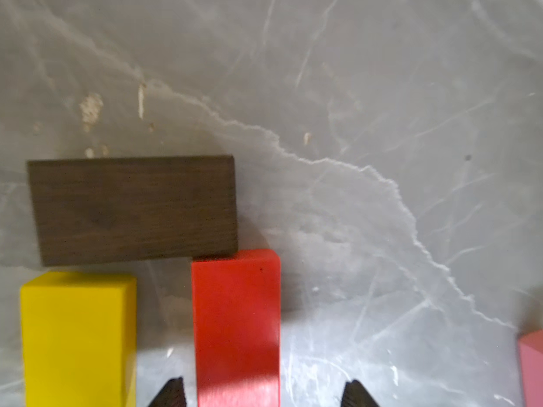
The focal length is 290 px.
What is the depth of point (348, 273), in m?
0.118
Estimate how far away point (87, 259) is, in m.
0.089
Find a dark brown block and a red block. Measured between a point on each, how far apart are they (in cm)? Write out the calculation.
Dark brown block: at (129, 209), depth ≈ 8.9 cm
Red block: at (234, 285), depth ≈ 9.7 cm
Offset across the image ≈ 3.9 cm
Depth offset = 9.7 - 8.9 = 0.8 cm
Straight-line distance = √(offset across the image² + depth offset²) = √(3.9² + 0.8²) = 4.0 cm
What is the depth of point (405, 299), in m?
0.124
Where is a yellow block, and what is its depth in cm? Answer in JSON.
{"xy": [77, 309], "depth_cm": 9.0}
